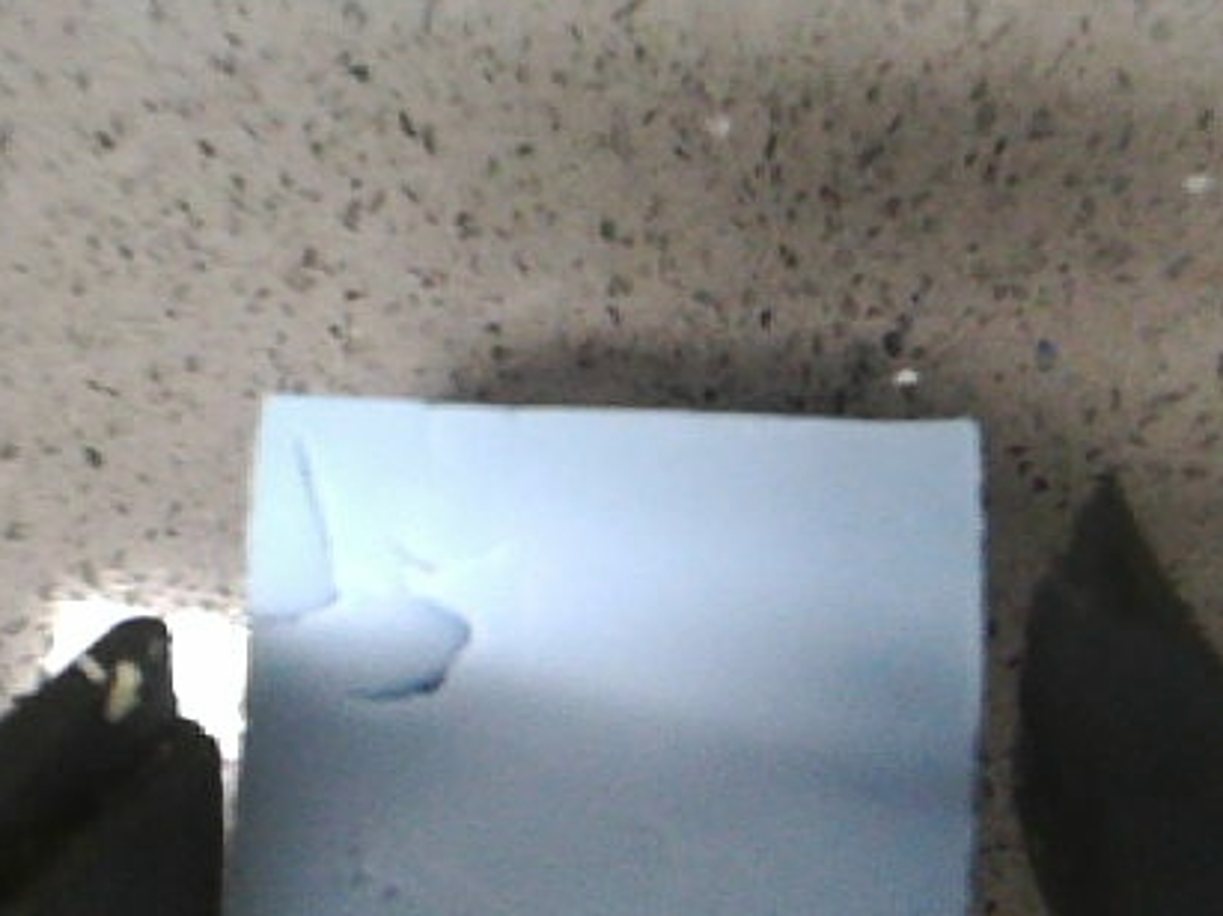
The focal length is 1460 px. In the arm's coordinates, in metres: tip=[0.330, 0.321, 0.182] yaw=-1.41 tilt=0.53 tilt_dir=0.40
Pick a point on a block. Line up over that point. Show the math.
Block: at (647, 884)
Going straight down, the gripper lands at: (614, 712)
Gap right in the image ≈ 0.003 m
Gap up in the image ≈ -0.012 m
Image right, in the arm's axes = (cos(yaw), sin(yaw)) = (cos(-1.41), sin(-1.41)) = (0.160, -0.987)
Image up, in the arm's axes = (-sin(yaw), cos(yaw)) = (0.987, 0.160)
Move = gap right × image right + gap up × image up = 0.003 × (0.160, -0.987) + (-0.012) × (0.987, 0.160) = (-0.011, -0.005) m
Target = tip + move = (0.330, 0.321) + (-0.011, -0.005) = (0.319, 0.316) m
Length of the move = √((-0.011)² + (-0.005)²) = 0.012 m
Lined up before the move (within 0.02 m)? 0.012 < 0.02, so yes
